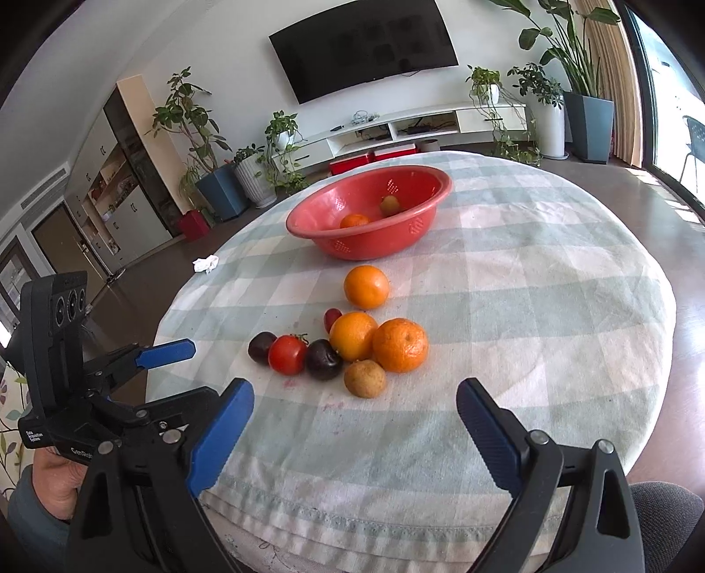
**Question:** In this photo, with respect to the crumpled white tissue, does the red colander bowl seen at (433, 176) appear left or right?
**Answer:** right

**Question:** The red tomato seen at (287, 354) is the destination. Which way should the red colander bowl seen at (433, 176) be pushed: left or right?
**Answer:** left

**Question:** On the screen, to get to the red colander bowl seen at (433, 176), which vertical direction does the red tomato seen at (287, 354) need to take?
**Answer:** up

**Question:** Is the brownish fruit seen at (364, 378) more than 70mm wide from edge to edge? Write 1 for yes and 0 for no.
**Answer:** 0

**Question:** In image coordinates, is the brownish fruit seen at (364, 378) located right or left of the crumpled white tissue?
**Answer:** right

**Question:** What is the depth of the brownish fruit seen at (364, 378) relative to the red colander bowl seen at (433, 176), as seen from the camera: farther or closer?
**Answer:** closer

